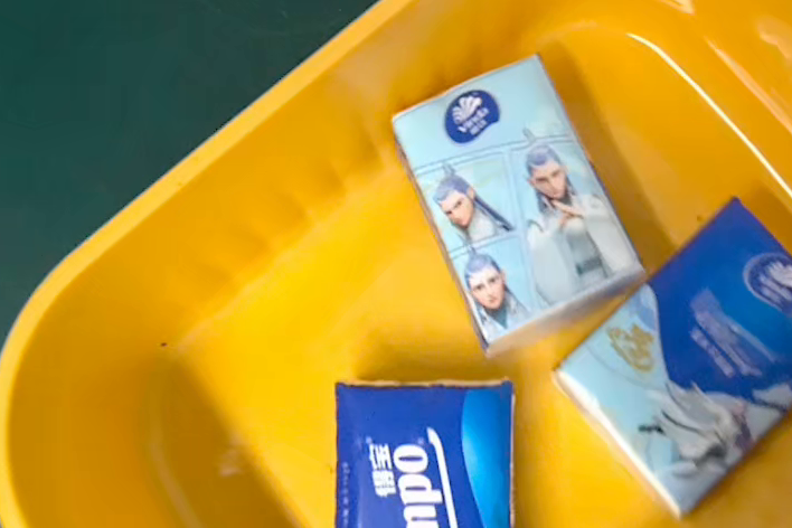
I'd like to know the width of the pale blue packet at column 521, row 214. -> 5.4 centimeters
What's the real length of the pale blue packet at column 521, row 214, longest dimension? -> 7.7 centimeters
